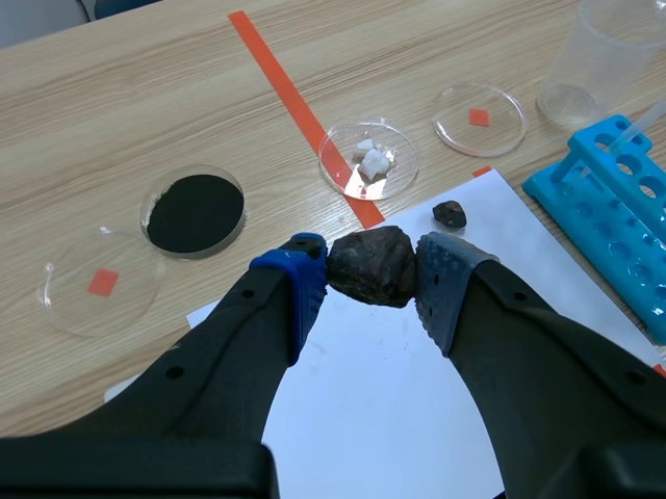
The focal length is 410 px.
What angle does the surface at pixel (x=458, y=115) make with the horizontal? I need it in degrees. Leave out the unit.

0

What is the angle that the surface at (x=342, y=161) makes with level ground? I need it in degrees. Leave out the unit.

0

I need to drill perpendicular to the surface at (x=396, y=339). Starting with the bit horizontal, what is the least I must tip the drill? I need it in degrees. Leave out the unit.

90

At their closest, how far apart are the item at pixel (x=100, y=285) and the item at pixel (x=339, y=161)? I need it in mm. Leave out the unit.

156

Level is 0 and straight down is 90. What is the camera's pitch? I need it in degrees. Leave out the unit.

63

